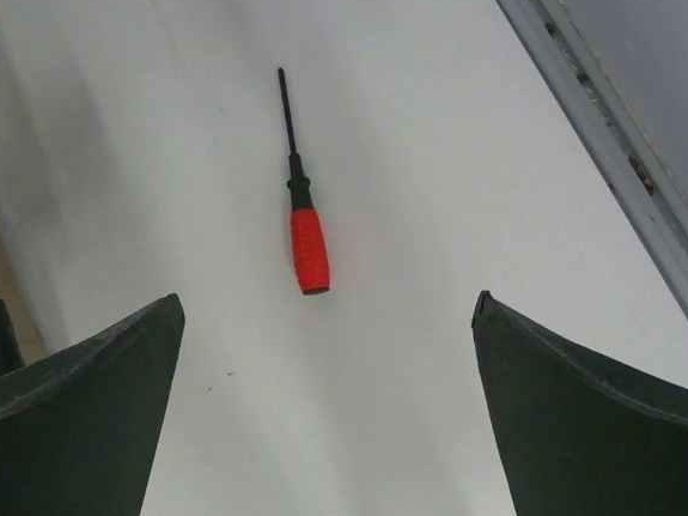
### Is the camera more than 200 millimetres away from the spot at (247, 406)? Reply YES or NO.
YES

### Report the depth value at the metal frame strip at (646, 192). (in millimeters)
361 millimetres

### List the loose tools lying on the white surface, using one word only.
Screwdriver

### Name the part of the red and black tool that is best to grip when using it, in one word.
Handle

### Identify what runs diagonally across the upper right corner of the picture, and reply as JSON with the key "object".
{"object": "grey metal rail with slots"}

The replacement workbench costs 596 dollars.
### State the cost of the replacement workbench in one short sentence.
The replacement workbench costs 596 dollars.

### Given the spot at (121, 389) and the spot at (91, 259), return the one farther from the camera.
the spot at (91, 259)

